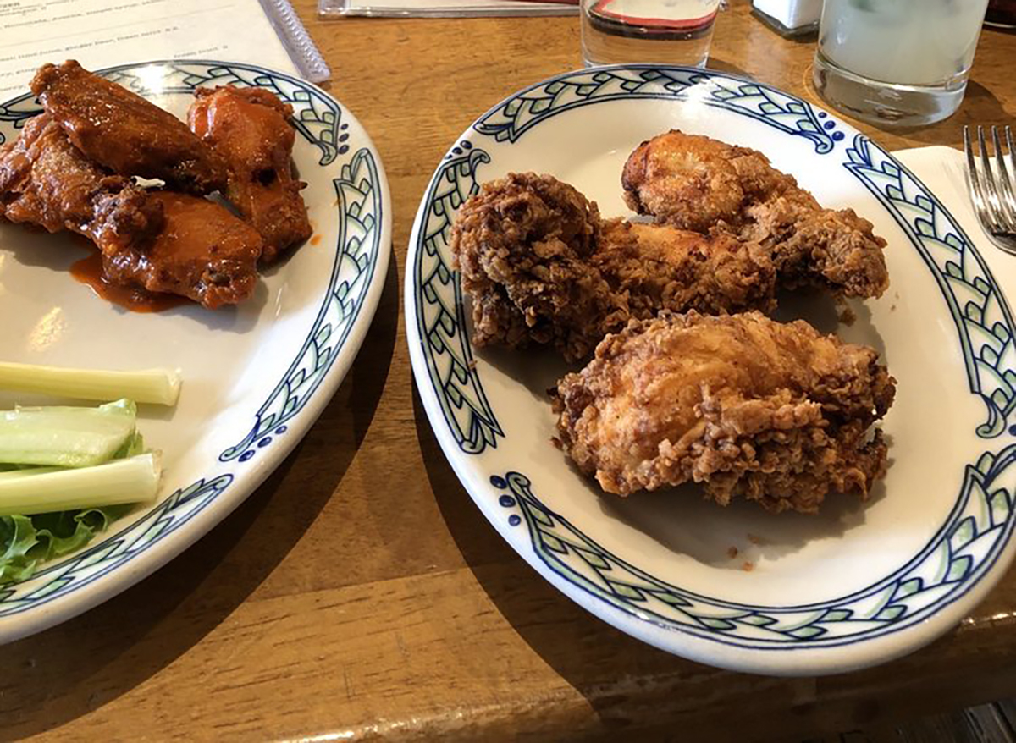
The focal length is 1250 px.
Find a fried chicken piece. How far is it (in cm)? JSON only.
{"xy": [726, 409], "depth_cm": 39.1}
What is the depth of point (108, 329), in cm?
49.6
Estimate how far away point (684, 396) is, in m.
0.40
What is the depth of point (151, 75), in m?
0.58
